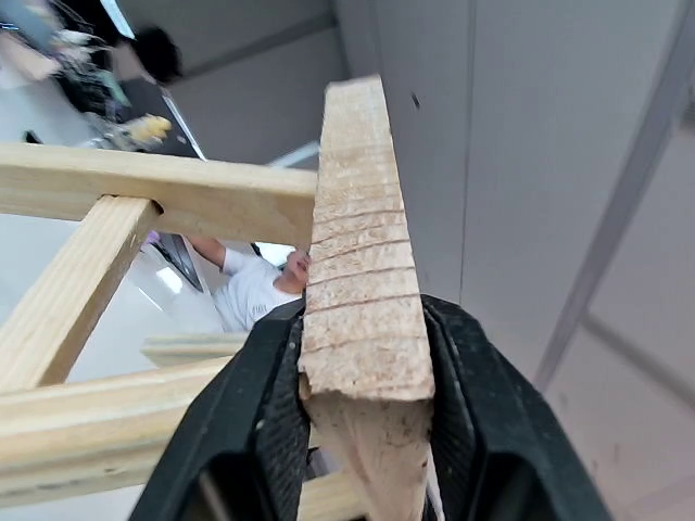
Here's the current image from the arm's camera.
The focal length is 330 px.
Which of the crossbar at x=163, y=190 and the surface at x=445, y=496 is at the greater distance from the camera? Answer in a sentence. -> It's the crossbar at x=163, y=190.
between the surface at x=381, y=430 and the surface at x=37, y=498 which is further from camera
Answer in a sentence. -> It's the surface at x=37, y=498.
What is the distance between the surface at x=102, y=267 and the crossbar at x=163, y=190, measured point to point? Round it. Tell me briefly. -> Around 0.04 metres.
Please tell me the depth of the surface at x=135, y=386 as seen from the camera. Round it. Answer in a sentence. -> Its depth is about 0.10 metres.
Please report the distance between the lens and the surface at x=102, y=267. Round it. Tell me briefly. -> Somewhere near 0.13 metres.
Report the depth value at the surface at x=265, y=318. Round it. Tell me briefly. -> Close to 0.08 metres.
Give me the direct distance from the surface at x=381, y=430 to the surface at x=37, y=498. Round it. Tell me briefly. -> approx 0.11 metres
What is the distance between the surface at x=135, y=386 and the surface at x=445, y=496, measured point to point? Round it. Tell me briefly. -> Best guess: 0.09 metres.
